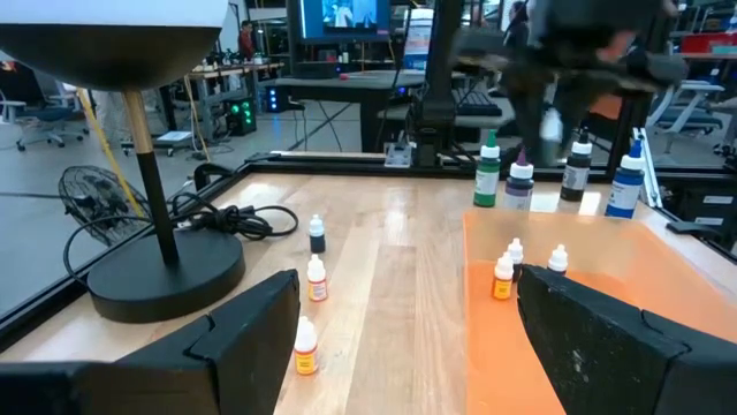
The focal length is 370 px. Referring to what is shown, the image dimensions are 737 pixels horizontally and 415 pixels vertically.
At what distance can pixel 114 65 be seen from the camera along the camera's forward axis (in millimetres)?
278

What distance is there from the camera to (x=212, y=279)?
1.224 feet

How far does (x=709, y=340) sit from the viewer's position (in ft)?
0.20

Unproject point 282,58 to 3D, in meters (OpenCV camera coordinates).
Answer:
(-1.027, -1.766, 4.292)

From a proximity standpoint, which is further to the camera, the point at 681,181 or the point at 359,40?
the point at 359,40

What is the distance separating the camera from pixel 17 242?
2306mm

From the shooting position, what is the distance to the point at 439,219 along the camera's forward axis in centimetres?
56.1

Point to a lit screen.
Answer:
(351,17)

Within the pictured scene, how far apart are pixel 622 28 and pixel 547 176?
50.8cm

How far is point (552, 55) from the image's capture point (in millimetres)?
298

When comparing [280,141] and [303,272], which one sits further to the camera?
[280,141]

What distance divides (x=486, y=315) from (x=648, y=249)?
0.19m

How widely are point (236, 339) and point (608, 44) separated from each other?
322 millimetres

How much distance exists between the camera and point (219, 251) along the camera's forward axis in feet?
1.39

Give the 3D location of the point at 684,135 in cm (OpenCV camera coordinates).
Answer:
(300.3, -72.6, 353.6)

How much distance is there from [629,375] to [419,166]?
2.306ft

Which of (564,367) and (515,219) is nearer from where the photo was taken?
(564,367)

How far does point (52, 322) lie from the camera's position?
35.1cm
